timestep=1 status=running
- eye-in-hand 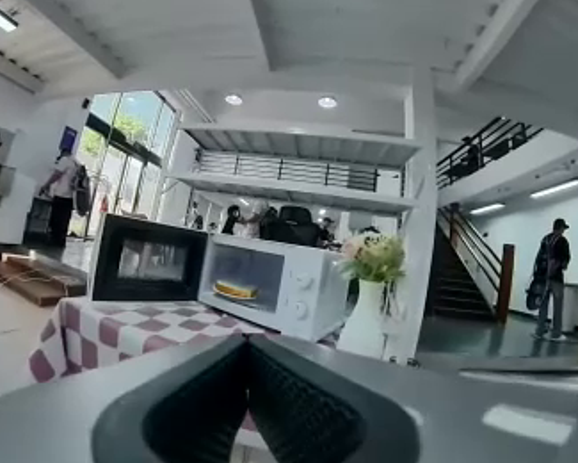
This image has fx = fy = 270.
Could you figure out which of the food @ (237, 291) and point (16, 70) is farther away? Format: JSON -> {"answer": "point (16, 70)"}
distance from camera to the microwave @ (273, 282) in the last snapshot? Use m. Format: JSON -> {"answer_m": 1.05}
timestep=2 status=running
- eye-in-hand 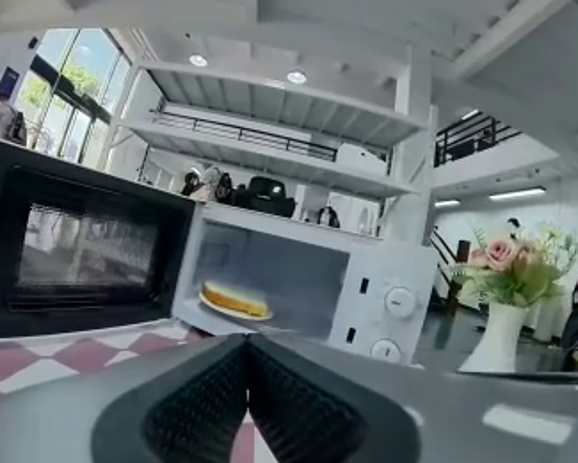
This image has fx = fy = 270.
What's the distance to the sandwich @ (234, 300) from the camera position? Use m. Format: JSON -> {"answer_m": 0.49}
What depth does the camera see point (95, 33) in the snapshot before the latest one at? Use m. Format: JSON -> {"answer_m": 1.96}
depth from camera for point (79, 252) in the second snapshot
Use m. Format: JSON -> {"answer_m": 0.30}
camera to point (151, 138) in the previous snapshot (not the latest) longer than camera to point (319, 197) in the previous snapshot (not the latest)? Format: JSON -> {"answer": true}
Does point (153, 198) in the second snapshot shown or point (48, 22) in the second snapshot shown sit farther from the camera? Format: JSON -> {"answer": "point (48, 22) in the second snapshot shown"}
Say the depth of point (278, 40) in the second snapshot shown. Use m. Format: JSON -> {"answer_m": 1.99}
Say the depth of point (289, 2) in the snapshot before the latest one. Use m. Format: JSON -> {"answer_m": 1.71}
